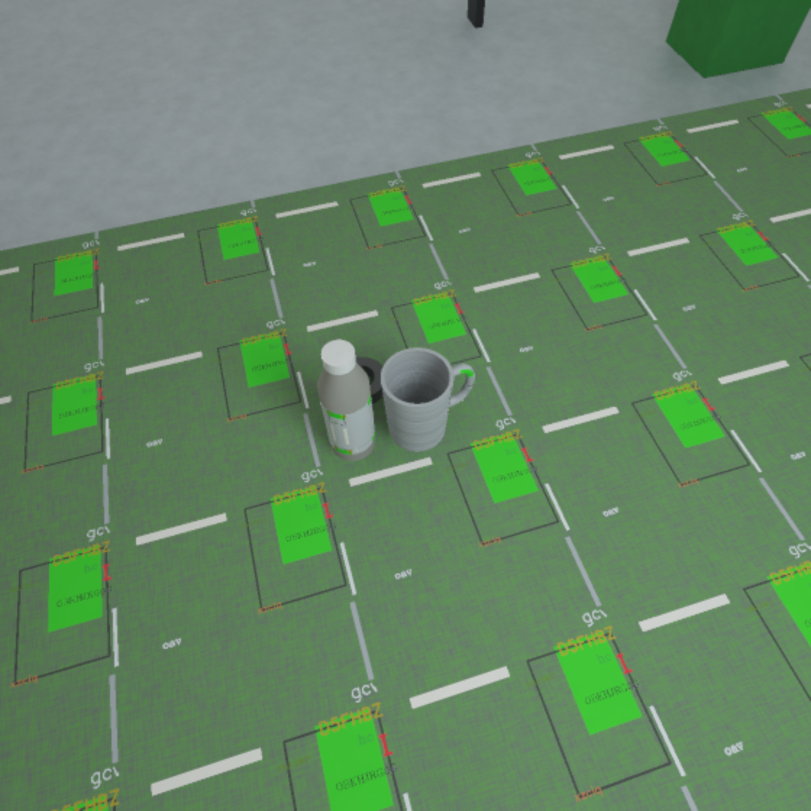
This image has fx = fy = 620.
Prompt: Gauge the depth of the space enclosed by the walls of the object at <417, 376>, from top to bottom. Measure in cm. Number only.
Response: 9

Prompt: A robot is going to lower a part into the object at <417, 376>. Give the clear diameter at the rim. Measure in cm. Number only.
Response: 6

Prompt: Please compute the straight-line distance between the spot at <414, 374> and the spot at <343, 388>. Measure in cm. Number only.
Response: 12

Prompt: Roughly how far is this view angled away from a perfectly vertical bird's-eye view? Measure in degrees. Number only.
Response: 33

